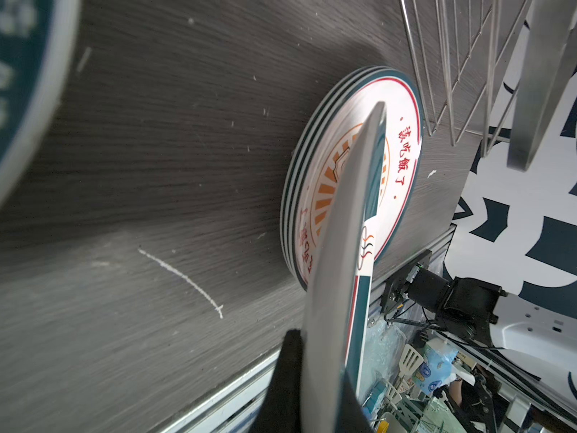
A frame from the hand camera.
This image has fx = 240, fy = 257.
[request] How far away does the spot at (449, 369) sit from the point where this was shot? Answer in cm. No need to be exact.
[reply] The spot at (449, 369) sits about 67 cm away.
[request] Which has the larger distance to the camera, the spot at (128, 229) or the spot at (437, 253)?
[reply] I think the spot at (437, 253).
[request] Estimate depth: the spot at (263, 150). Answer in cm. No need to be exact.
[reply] Depth: 15 cm.
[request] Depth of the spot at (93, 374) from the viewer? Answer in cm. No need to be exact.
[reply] The depth is 13 cm.
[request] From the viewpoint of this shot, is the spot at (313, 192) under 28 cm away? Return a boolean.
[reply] true
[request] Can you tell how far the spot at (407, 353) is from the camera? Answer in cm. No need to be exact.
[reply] I'd estimate 70 cm.
